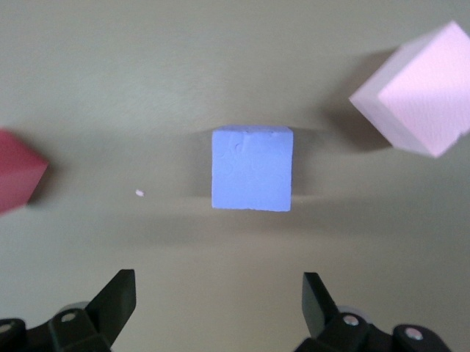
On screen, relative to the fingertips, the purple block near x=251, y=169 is higher.
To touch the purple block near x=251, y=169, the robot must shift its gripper 2.0 centimetres to the right, 6.6 centimetres up and 4.6 centimetres forward.
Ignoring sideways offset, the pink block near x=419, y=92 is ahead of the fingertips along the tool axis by 2.4 centimetres.
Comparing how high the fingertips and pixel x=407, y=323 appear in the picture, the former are higher.
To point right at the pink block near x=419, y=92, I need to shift 12.5 centimetres to the right and 11.6 centimetres up.
